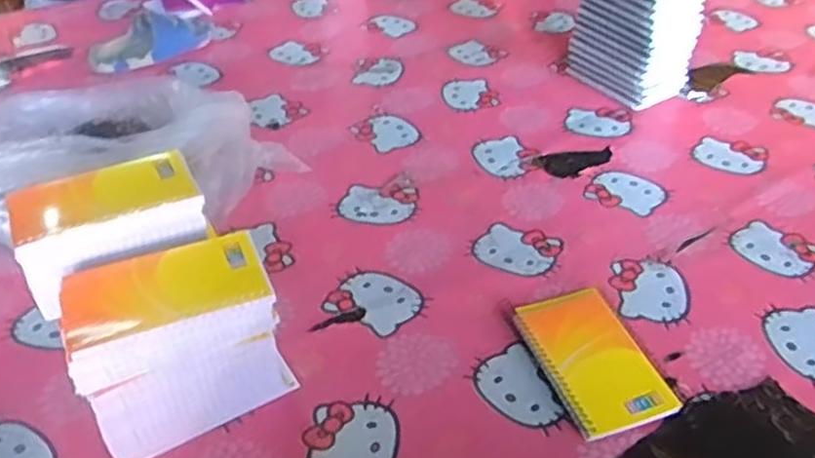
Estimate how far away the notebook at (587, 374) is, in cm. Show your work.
Opposite edges: (553, 297), (638, 427)
Real size ≈ 12.7 cm
Size in the image = √((638 − 553)² + (427 − 297)²) = 155 px
Focal length ≈ 750 px
Distance from the camera = focal length × real size ÷ size in the image = 750 × 12.7 ÷ 155 = 61.5 cm
